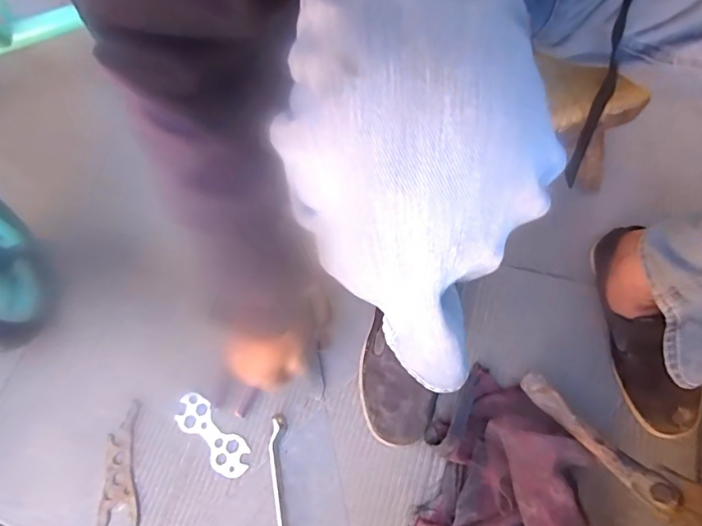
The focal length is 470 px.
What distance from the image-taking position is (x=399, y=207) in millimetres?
163

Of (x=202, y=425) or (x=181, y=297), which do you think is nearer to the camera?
(x=202, y=425)

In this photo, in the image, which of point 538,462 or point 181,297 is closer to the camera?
point 538,462

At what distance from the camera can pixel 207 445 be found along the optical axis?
0.604m

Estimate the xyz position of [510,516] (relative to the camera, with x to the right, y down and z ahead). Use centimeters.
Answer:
(16.8, 26.4, 47.3)

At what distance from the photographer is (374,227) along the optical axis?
17.2 cm

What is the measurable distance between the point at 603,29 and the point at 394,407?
1.436 ft

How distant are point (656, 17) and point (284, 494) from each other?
597 mm

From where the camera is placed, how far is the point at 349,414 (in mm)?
590

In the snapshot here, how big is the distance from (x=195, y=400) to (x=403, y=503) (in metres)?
0.292

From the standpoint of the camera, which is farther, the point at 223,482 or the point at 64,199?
the point at 64,199

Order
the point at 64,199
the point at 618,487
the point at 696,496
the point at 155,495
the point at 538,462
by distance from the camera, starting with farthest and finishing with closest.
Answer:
1. the point at 64,199
2. the point at 155,495
3. the point at 618,487
4. the point at 538,462
5. the point at 696,496

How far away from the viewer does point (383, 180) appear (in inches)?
6.33

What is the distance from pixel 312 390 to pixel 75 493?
30.8 cm

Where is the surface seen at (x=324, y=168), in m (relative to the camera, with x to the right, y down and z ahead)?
(-0.009, -0.036, 0.176)

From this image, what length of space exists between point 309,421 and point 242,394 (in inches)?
3.78

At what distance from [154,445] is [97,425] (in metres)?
0.084

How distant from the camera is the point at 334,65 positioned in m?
0.166

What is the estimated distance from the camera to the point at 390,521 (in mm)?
532

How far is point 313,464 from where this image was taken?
1.870ft

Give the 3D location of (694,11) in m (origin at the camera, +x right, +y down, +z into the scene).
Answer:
(0.241, -0.177, 0.305)

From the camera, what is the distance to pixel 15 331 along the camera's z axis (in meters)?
0.605

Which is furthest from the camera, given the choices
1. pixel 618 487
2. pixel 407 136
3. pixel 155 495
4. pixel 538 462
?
pixel 155 495
